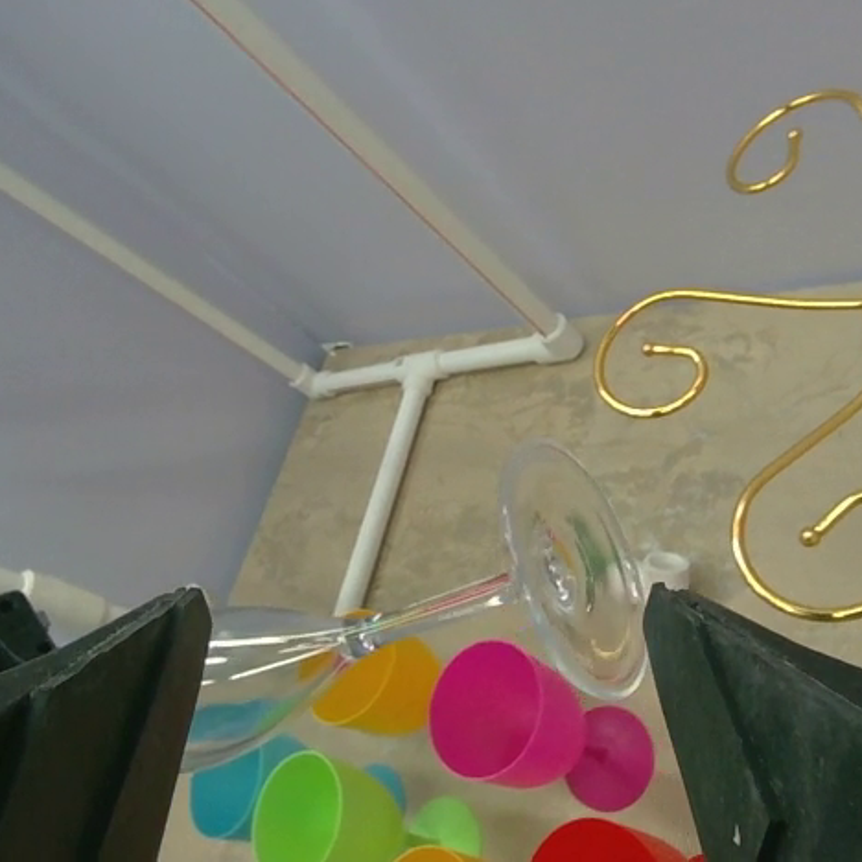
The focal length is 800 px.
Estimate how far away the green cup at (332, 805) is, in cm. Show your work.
Actual span ≈ 9.8 cm
Endpoints: (256, 805), (396, 805)
Apparent span = 396 − 256 = 140 px
Depth = focal length × actual span ÷ apparent span = 800 × 9.8 ÷ 140 = 56.0 cm
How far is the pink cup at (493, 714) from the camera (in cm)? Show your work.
Actual span ≈ 9.6 cm
Endpoints: (430, 714), (582, 714)
Apparent span = 582 − 430 = 152 px
Depth = focal length × actual span ÷ apparent span = 800 × 9.6 ÷ 152 = 50.5 cm
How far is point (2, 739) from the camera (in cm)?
7.8
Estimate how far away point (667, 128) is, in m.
0.588
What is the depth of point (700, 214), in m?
0.654
